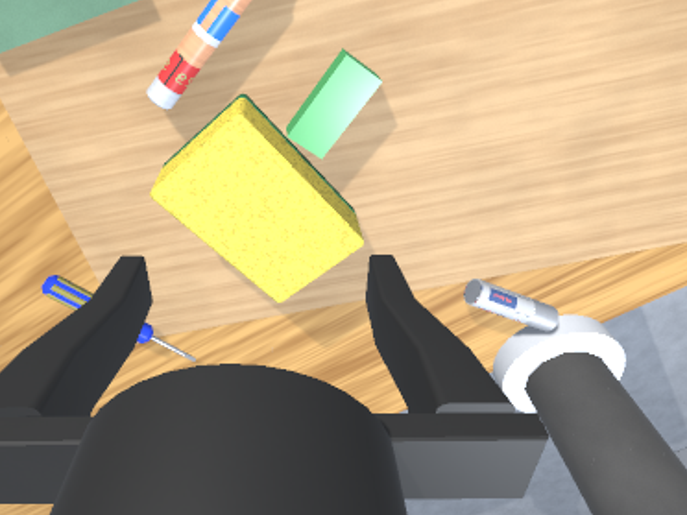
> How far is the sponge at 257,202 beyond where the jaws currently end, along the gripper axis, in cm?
9.6 centimeters
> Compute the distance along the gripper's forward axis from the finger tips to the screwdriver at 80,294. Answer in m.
0.122 meters
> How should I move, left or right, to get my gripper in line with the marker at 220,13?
left
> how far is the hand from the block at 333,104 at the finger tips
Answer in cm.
12.4 centimeters
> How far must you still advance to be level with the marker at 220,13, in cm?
11.6 centimeters
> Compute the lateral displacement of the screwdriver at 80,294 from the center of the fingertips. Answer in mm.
125 millimeters left
